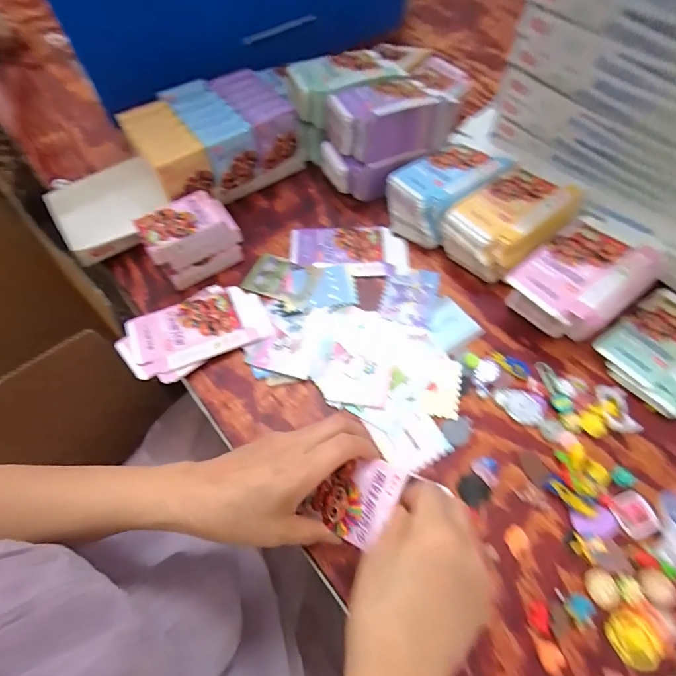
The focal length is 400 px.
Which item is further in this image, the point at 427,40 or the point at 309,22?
the point at 427,40

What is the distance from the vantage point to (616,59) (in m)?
0.41

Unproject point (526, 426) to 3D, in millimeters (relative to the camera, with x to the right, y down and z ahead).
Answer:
(187, 88, 393)

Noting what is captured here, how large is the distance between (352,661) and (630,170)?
56.5 cm

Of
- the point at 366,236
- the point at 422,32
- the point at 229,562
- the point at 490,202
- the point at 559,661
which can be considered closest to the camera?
the point at 559,661

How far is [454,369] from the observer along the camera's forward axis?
42.7 cm

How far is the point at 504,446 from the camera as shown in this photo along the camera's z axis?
38.6 centimetres

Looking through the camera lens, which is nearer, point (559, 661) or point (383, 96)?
point (559, 661)

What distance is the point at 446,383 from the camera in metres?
0.42

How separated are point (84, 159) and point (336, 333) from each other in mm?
531

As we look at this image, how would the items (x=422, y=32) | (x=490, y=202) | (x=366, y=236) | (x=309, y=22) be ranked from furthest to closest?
(x=422, y=32)
(x=309, y=22)
(x=366, y=236)
(x=490, y=202)

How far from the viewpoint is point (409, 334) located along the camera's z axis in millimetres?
452

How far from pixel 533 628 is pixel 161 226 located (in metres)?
0.53

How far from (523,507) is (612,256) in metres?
0.27

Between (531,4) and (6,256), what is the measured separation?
2.411ft

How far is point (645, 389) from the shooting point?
400 mm

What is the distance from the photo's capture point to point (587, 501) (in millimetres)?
352

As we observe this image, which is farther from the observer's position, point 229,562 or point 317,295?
point 317,295

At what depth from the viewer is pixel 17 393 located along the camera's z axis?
573 mm

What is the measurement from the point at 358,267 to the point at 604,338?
0.932 feet

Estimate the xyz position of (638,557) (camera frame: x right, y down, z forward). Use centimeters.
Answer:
(24.7, 18.1, 32.5)

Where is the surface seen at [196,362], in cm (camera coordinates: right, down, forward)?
(-15.5, 2.7, 43.3)

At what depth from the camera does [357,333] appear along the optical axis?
0.45 metres
